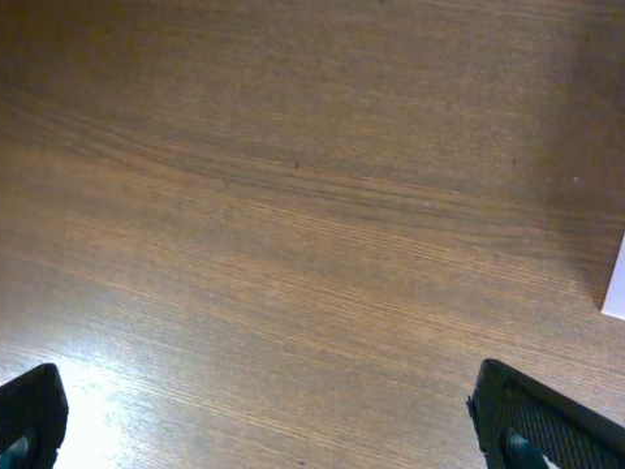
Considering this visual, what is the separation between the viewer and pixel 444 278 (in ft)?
1.030

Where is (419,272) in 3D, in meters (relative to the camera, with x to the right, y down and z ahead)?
(0.077, 0.028, 0.316)

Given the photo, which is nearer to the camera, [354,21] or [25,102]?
[354,21]

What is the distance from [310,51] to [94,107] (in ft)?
0.643

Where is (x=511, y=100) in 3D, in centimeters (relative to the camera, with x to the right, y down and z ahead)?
(14.2, -9.6, 31.7)

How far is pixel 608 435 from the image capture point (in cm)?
6.6

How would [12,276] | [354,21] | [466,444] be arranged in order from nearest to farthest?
[466,444] < [354,21] < [12,276]

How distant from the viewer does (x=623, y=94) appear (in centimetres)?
30.8

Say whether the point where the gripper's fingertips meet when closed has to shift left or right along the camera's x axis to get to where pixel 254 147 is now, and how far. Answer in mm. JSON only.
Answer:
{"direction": "left", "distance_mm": 37}

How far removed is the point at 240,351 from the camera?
329 mm

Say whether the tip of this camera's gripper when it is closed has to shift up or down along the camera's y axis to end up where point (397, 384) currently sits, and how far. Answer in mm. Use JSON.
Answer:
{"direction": "down", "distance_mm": 75}

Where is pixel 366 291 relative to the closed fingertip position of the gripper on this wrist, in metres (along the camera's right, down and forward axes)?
(0.049, 0.008, 0.225)

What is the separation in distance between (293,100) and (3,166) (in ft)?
0.911

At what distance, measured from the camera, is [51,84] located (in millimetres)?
366

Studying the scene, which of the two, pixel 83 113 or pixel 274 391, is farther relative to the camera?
pixel 83 113

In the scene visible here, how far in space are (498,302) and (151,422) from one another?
28.3 cm

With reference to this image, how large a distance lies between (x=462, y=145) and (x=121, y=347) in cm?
31.4

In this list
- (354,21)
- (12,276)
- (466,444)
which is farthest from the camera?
(12,276)

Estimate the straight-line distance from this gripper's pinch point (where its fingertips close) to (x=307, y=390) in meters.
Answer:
0.241

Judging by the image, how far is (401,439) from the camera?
0.310 m

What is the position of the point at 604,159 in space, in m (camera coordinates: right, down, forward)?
(0.199, -0.051, 0.307)

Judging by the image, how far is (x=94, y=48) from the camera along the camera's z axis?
1.191 ft

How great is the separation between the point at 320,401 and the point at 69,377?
217 mm

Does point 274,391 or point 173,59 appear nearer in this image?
point 274,391

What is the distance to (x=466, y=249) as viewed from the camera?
1.028 ft

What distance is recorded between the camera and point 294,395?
1.054 ft

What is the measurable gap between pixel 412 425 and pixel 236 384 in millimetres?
133
